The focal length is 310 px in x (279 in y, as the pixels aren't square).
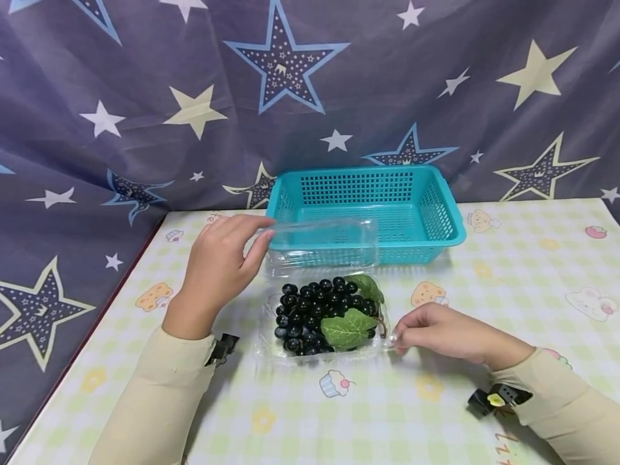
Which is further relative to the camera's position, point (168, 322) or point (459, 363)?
point (459, 363)

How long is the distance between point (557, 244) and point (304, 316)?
525 mm

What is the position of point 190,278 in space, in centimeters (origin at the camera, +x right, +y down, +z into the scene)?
(-14.6, 6.2, 38.8)

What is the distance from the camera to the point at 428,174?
681 millimetres

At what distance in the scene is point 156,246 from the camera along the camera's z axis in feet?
2.420

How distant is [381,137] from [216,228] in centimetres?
40.6

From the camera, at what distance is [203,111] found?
57.7cm

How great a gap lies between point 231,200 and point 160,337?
48.5 centimetres

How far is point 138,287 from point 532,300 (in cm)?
74.5

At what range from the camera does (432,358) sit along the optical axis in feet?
1.554

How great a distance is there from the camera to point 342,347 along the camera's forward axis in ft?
1.523

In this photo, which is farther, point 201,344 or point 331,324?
point 331,324

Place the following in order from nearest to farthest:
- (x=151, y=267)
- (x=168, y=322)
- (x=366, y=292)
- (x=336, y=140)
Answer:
(x=168, y=322)
(x=366, y=292)
(x=336, y=140)
(x=151, y=267)

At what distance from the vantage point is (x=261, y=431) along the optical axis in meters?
0.429

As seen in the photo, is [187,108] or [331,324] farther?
[187,108]

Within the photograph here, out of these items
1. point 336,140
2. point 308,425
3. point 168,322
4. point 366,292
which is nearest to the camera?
point 168,322

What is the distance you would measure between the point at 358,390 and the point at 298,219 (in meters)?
0.431

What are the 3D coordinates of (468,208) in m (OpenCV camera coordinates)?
(0.368, -0.061, 0.718)

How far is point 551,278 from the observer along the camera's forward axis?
55.4cm

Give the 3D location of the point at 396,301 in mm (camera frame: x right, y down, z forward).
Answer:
(152, 134, 549)

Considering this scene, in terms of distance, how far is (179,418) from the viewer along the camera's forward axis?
36.7 centimetres

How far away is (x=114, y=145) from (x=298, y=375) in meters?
0.535

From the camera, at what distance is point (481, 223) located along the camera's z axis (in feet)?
2.208
